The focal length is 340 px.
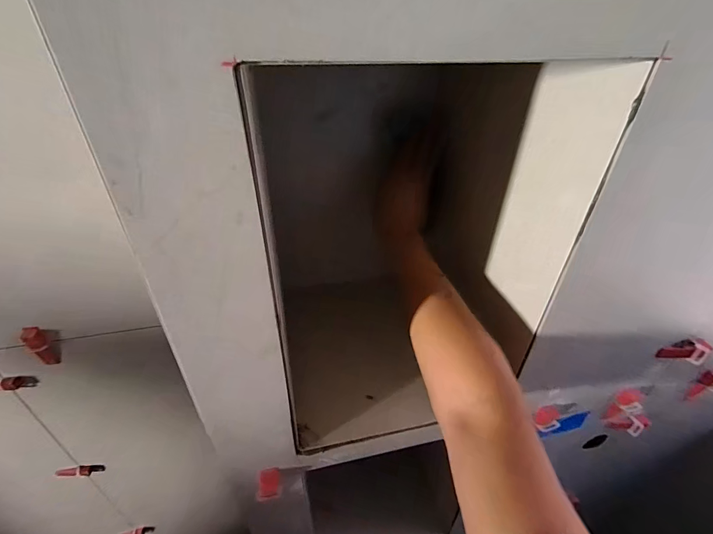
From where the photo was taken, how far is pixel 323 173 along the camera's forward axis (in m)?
0.57

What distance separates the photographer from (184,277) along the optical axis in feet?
0.74

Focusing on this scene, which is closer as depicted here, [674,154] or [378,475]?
[674,154]

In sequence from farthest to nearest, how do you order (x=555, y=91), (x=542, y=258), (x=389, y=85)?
(x=389, y=85) → (x=542, y=258) → (x=555, y=91)

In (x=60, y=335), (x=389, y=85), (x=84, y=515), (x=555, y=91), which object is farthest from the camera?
(x=84, y=515)

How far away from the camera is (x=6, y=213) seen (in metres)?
0.62

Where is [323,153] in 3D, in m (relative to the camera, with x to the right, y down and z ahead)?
(-0.053, -0.185, 0.551)

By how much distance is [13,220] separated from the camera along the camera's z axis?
0.64 m

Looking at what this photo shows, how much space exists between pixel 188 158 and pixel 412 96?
1.195ft

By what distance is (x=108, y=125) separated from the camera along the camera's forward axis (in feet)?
0.55

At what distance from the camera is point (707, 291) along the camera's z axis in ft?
1.37

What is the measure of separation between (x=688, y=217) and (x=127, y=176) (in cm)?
53.2

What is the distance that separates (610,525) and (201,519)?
116.2 cm

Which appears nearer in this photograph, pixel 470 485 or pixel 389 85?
pixel 470 485

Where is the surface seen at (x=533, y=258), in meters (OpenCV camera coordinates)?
(0.182, -0.009, 0.355)

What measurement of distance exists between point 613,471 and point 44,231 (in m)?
1.50

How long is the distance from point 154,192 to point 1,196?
67.6 centimetres

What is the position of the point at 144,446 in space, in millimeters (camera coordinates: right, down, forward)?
(-596, 506, 933)

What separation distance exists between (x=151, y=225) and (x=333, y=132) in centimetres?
38.7

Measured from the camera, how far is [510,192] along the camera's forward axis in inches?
14.78

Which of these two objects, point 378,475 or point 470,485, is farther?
point 378,475

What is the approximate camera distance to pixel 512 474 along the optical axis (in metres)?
0.25

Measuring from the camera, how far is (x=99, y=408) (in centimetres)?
83.6
